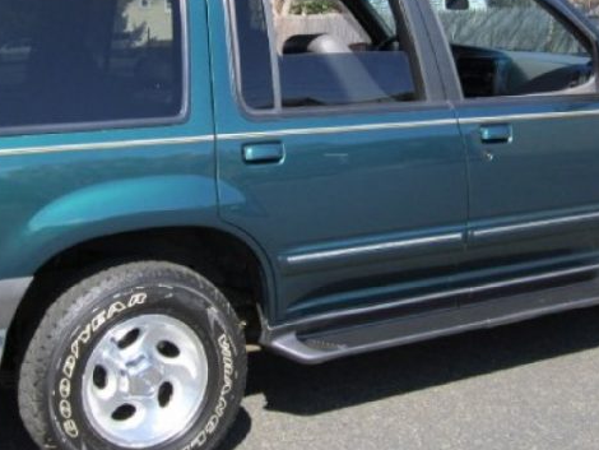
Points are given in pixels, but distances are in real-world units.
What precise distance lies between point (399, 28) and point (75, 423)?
2063 millimetres

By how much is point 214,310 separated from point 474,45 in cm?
229

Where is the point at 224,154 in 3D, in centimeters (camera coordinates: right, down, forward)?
(-27, -25, 328)

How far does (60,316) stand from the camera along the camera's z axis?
3.09 meters

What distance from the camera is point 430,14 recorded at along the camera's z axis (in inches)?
154

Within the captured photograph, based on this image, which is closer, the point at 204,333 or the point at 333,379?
the point at 204,333

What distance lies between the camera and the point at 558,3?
13.8ft

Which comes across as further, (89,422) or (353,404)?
(353,404)

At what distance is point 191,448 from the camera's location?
11.0ft

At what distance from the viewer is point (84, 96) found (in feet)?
10.3

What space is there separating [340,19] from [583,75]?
143cm

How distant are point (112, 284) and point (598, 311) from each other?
3134mm

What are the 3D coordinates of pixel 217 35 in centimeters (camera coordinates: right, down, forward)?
(-31, -71, 335)

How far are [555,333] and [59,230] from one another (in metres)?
2.88

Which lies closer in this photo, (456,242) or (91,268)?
(91,268)

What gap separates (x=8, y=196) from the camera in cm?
292

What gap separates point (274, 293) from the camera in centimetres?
353

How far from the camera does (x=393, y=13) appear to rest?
389 centimetres

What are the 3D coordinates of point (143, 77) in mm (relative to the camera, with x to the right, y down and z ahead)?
(-566, -535, 3254)

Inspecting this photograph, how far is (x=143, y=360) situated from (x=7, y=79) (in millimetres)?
1090

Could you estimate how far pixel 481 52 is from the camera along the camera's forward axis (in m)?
4.45
